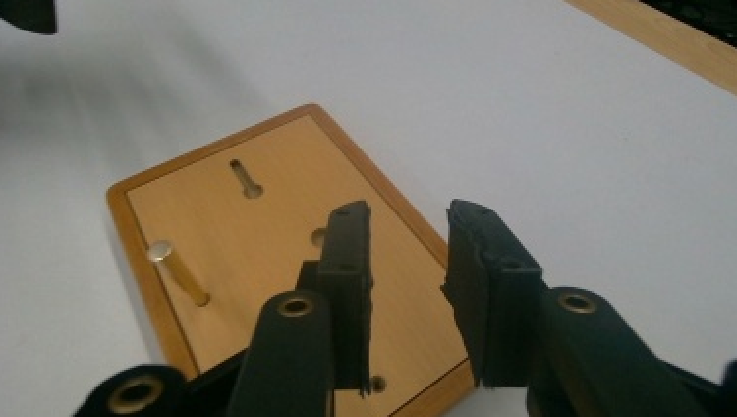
Q: Let me check the distance from the short brass peg seen at <177, 268> to point <568, 191>. Measure in cm.
A: 20.0
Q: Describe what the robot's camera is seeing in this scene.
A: A wooden board with a raised rim and several holes lies on a pale surface, with a metallic peg standing in one of the holes. The dark jaws of a gripper are open above the board. A strip of light wood edging is visible in the top right corner.
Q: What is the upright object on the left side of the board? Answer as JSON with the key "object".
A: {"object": "peg"}
Q: Find the distance between the short brass peg seen at <177, 268> and the camera. Measure in cm.
A: 15.3
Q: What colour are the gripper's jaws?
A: Black or very dark grey
